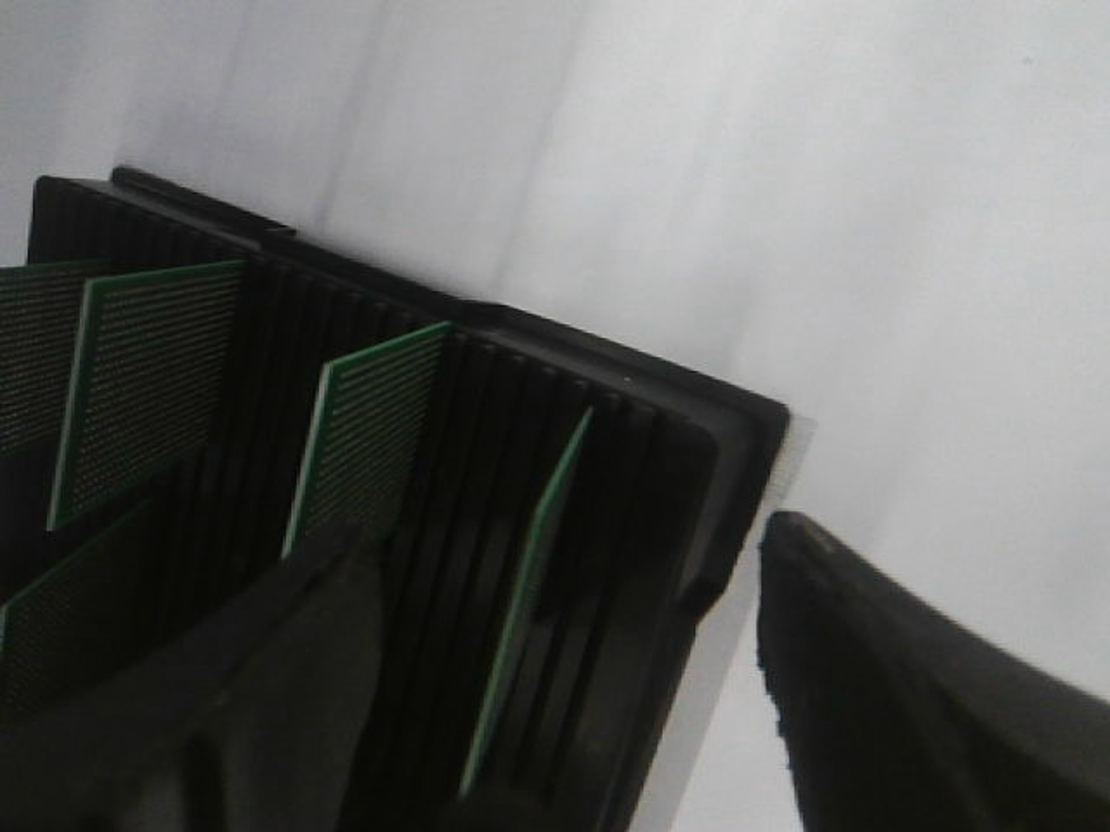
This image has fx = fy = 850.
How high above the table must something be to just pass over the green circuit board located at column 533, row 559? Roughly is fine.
95 millimeters
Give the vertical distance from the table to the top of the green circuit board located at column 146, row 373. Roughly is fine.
99 millimeters
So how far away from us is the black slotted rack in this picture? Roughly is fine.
202 millimeters
